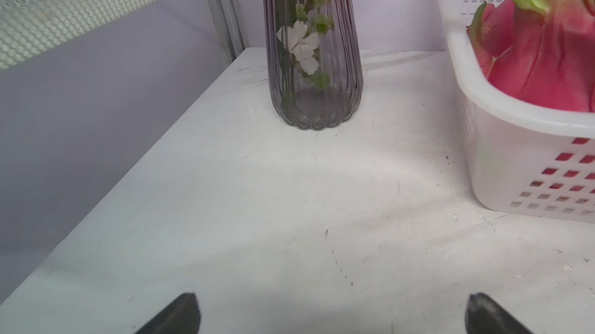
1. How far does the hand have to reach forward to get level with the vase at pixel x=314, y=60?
About 8in, forward only.
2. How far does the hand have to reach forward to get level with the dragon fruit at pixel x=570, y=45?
About 4in, forward only.
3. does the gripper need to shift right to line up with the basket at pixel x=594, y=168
Yes
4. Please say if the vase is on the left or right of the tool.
Hmm, left.
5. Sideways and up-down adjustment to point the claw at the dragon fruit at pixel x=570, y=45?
Roughly 5in right and 3in up.
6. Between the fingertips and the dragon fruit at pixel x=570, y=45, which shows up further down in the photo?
In the photo, the fingertips appear further down.
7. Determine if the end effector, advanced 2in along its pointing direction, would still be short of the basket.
Yes
